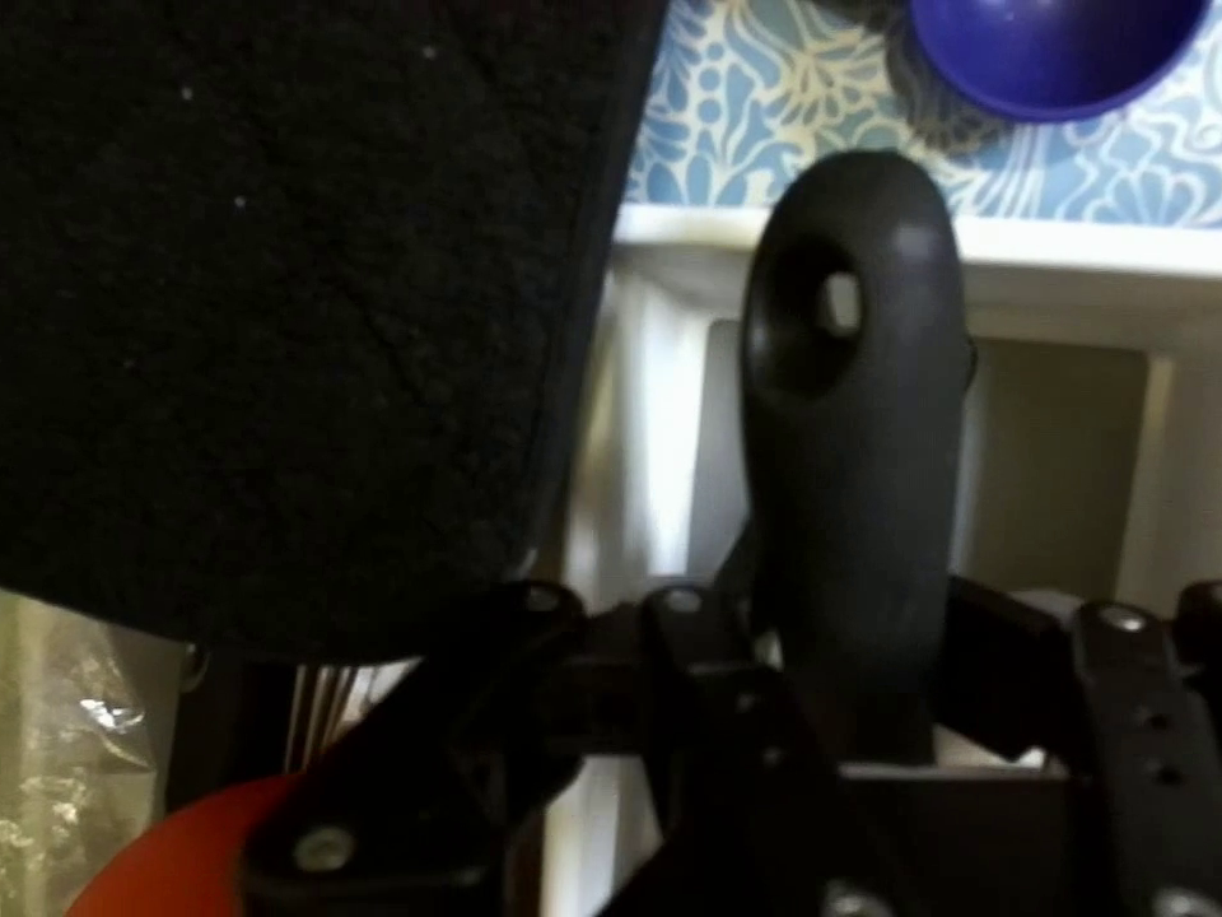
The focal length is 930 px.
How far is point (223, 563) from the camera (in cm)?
14.3
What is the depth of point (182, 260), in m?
0.139
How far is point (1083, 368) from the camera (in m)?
0.173
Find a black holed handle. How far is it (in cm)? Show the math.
Position in the image: (852, 399)
Edge pixels: (823, 732), (872, 152)
Apparent span = sqrt((872 - 823)^2 + (732 - 152)^2) = 582 px
Physical span: about 6.0 cm
Distance = focal length * physical span / apparent span = 930 * 6.0 / 582 = 9.6 cm
